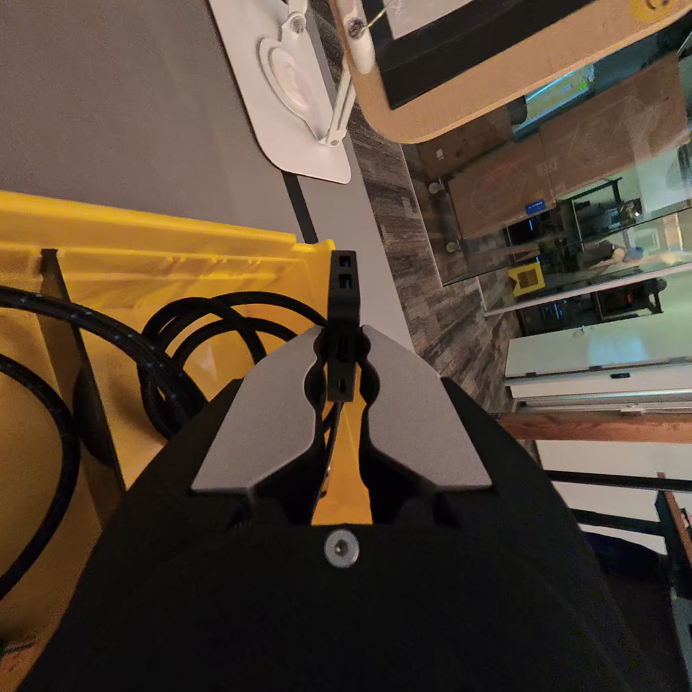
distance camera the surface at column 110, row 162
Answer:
~20 centimeters
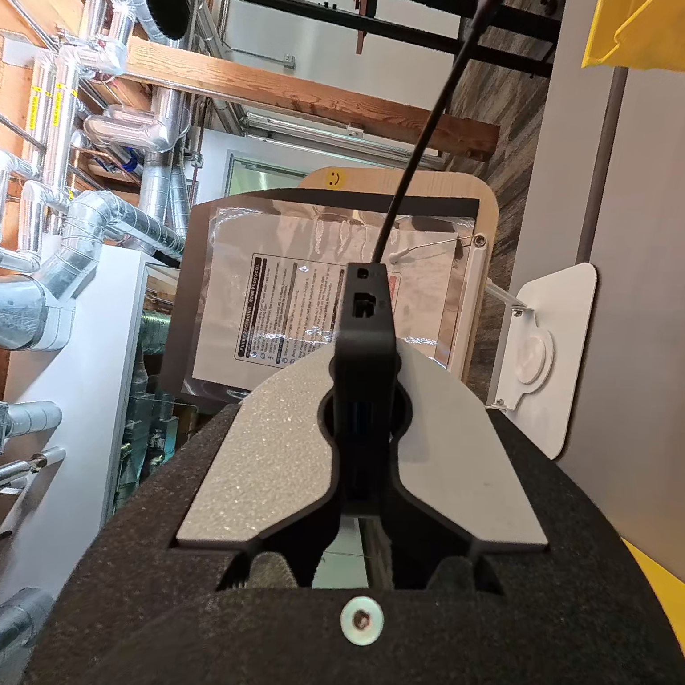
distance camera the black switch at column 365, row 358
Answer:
~8 centimeters
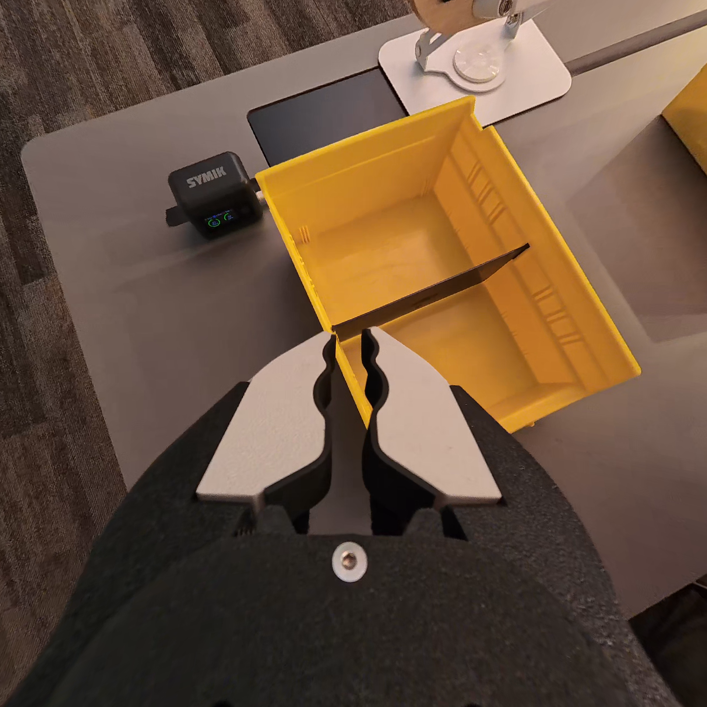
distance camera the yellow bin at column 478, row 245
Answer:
~33 centimeters
